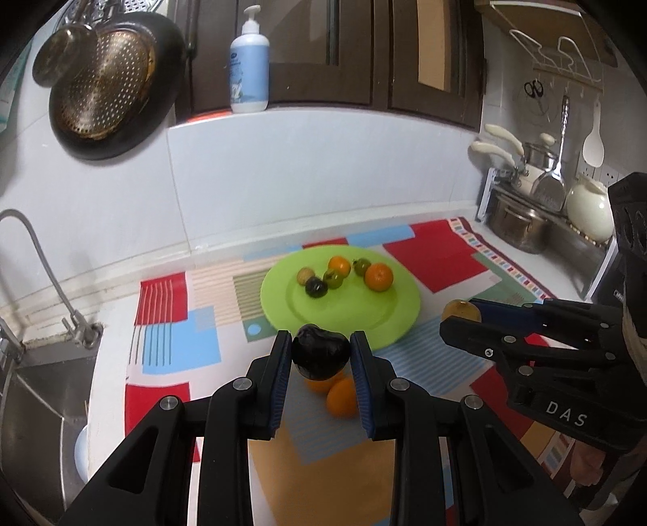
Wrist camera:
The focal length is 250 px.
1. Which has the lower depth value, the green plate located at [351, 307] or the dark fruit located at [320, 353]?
The dark fruit.
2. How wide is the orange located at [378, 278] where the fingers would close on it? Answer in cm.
Around 4.1 cm.
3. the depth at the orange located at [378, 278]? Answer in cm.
Around 33.7 cm.
